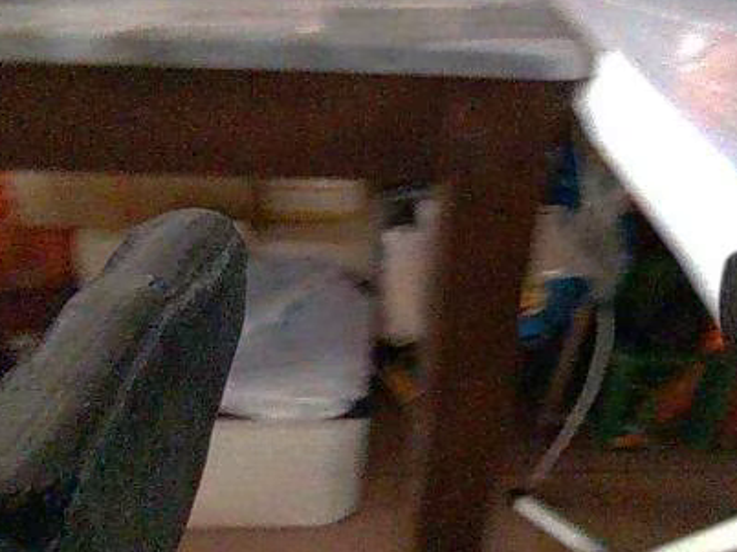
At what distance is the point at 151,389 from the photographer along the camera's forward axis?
72mm

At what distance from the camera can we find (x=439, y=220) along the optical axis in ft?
1.532

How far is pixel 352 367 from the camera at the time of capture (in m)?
0.851

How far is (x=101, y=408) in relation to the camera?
65mm

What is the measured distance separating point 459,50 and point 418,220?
0.635m

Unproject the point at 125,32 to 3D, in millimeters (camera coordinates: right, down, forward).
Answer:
(-118, -119, 361)

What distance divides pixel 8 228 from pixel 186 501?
1.041 metres

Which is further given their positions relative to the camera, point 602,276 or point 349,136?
point 602,276

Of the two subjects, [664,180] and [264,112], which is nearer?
[664,180]

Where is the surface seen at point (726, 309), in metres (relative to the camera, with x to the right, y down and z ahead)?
(0.049, 0.005, 0.097)

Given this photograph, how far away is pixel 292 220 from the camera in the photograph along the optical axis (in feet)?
3.336

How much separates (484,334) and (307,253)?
499 mm

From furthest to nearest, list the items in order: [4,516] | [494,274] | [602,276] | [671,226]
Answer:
[602,276]
[494,274]
[671,226]
[4,516]

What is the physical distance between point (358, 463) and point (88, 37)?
2.261 feet

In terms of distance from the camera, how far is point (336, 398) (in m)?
0.846

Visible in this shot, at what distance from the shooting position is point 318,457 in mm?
922

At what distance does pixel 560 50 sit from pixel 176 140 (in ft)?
0.696

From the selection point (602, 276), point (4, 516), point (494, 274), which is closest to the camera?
point (4, 516)

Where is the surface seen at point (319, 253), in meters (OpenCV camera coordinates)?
(-0.062, -0.030, 0.974)

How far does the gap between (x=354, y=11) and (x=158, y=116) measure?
121mm

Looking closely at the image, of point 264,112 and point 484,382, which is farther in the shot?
point 484,382

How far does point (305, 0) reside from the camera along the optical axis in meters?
0.421

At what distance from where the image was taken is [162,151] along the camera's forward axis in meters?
0.415
